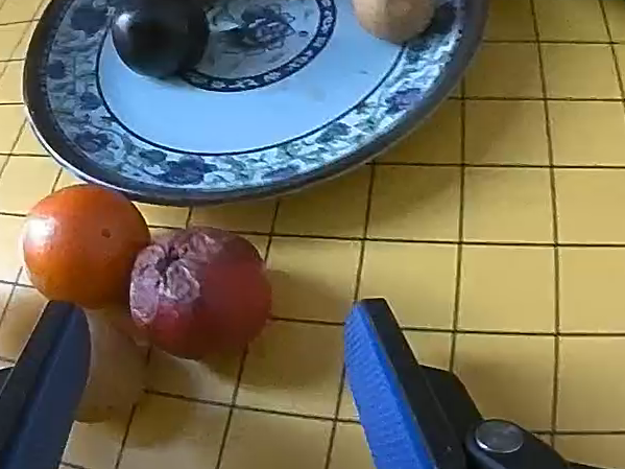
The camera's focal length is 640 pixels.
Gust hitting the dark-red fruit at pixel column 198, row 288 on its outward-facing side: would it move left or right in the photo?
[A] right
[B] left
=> A
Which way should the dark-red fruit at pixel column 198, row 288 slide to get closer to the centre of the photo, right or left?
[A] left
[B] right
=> B
